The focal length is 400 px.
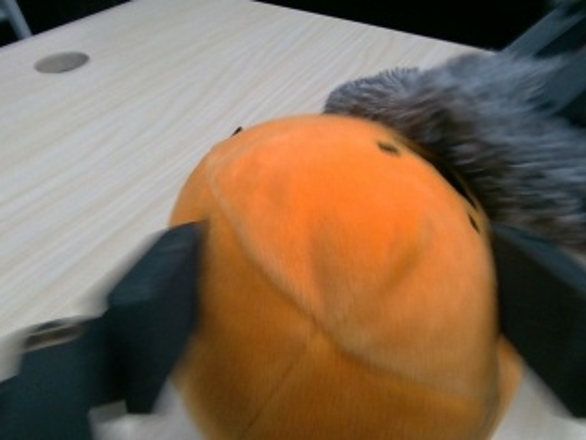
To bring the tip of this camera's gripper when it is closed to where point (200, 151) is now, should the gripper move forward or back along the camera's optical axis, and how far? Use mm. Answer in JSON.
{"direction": "forward", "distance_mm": 179}

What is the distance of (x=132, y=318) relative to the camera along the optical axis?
0.06m

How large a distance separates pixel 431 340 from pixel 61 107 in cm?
36.4

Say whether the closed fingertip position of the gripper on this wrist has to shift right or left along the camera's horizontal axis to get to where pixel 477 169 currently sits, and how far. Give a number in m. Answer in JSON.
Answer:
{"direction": "right", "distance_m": 0.035}

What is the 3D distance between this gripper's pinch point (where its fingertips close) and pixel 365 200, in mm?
35

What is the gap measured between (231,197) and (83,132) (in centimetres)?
27.6

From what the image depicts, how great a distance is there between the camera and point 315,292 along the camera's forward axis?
0.247 feet

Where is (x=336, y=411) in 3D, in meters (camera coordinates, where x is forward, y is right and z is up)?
(0.074, 0.008, -0.036)

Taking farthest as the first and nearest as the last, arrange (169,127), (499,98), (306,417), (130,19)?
1. (130,19)
2. (169,127)
3. (499,98)
4. (306,417)

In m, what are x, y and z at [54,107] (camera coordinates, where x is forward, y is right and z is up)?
(0.339, -0.200, 0.094)

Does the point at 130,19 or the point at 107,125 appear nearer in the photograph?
the point at 107,125

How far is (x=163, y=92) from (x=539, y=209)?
1.065 feet

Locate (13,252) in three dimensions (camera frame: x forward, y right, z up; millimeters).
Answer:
(229, -158, -18)

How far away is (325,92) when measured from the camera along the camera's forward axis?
1.147 ft

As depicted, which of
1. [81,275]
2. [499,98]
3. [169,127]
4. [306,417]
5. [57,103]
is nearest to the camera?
[306,417]

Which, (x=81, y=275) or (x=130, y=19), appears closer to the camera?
(x=81, y=275)

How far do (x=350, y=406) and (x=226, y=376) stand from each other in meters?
0.03

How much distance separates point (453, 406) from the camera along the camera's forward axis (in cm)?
7.2

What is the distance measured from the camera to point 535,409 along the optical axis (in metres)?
0.16

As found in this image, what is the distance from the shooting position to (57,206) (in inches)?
10.03

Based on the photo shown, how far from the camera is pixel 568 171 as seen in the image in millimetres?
100

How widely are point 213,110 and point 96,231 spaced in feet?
0.47

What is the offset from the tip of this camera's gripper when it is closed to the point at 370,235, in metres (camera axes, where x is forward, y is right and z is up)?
(-0.035, 0.001, 0.004)

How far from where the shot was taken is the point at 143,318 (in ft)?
0.20

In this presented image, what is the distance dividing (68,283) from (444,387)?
0.20 metres

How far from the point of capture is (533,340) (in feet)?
0.23

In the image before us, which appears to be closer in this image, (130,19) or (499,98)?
(499,98)
